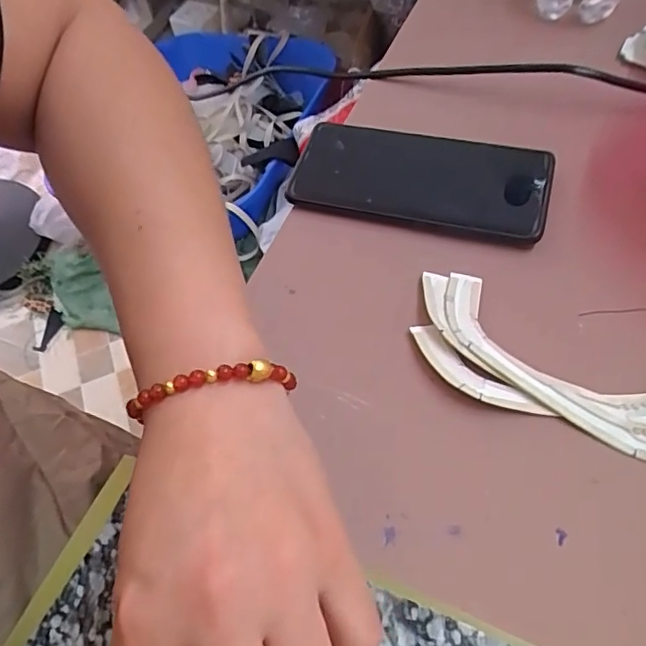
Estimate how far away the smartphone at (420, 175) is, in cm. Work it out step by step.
Edges: (298, 160), (549, 201)
True size parallel to the image plane ≈ 16.6 cm
Size in pixels = √((549 - 298)² + (201 - 160)²) = 254 px
Focal length ≈ 560 px
Depth = focal length × true size / size in pixels = 560 × 16.6 / 254 = 36.6 cm
